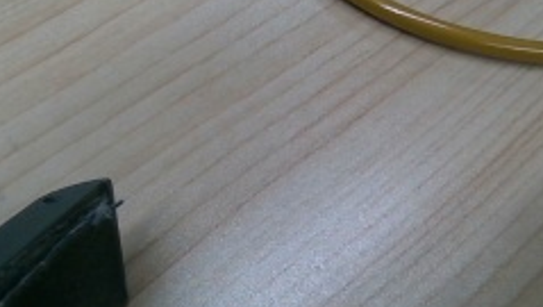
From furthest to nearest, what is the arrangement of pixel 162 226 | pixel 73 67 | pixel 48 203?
1. pixel 73 67
2. pixel 162 226
3. pixel 48 203

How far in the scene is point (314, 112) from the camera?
11.5cm

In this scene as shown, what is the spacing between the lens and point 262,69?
12.2 centimetres

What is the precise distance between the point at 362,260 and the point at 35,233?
0.059m

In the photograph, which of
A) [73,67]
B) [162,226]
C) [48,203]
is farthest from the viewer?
[73,67]

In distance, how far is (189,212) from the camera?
0.106 m

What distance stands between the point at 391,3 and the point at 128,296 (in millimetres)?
91

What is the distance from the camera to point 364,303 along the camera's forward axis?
94 mm

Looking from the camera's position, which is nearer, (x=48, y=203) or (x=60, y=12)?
(x=48, y=203)

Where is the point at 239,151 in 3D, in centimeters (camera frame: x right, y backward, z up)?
(-0.7, -11.2, 0.0)

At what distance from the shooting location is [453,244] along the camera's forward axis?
3.83 inches

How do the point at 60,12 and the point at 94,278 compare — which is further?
the point at 60,12

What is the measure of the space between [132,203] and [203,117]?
0.025 metres

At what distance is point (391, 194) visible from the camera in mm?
104

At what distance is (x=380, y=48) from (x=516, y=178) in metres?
0.045

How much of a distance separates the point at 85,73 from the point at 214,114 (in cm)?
3.5

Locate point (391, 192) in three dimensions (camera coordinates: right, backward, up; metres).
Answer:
(0.026, -0.104, -0.008)

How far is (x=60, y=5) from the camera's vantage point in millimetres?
136

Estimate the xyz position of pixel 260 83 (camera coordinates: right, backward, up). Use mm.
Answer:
(-2, -120, 17)

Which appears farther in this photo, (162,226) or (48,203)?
(162,226)

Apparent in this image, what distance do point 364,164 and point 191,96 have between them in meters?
0.044

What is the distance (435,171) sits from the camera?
0.346 ft

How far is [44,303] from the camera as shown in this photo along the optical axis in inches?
2.63
